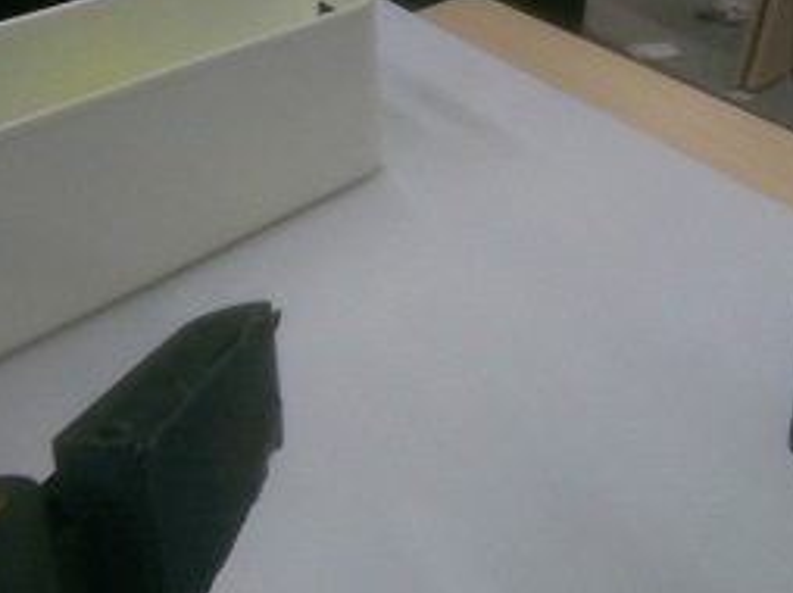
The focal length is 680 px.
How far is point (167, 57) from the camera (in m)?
0.344
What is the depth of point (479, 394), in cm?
26.7
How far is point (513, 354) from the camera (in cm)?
28.1
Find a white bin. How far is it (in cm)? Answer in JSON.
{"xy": [57, 148], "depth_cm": 24.8}
